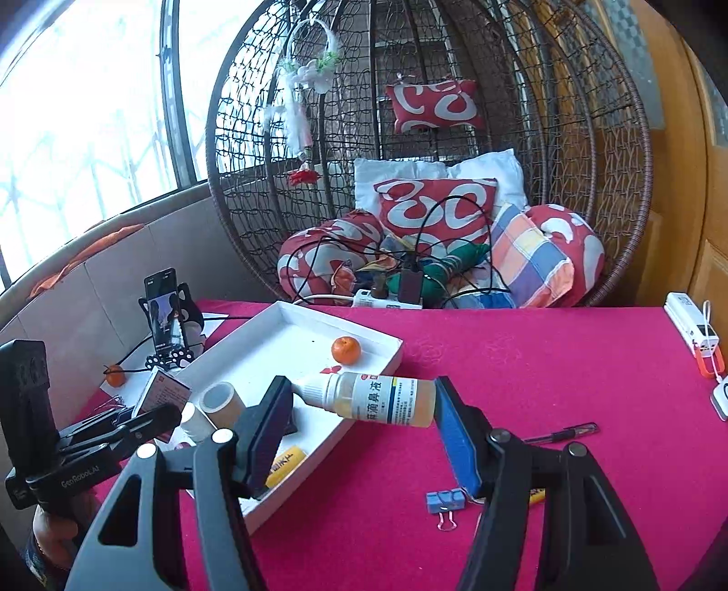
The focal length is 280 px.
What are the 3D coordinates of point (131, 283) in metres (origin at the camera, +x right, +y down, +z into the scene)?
(-0.521, -0.053, 0.475)

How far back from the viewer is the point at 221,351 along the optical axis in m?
0.41

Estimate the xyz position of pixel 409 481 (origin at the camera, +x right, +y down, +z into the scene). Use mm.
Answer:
(47, 170, 231)

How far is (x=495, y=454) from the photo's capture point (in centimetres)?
7.1

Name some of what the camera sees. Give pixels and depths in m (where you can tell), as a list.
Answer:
- power bank (692, 336)
- blue binder clip (446, 500): 0.193 m
- small drop bottle (377, 400): 0.109 m
- orange (345, 350): 0.373 m
- pen (560, 435): 0.216 m

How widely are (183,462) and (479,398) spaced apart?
12.20 inches

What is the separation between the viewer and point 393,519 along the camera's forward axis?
0.654 ft

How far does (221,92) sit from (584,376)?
875mm

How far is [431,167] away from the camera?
870 mm

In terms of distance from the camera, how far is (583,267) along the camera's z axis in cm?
35.0

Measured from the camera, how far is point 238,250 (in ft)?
1.83

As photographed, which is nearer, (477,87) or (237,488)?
(237,488)

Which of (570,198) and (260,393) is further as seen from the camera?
(570,198)

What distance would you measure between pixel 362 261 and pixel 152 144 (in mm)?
808

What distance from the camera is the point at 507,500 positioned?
0.05m

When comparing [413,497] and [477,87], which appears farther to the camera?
[477,87]

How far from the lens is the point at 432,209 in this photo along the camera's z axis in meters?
0.78

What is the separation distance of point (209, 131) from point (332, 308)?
0.50 meters
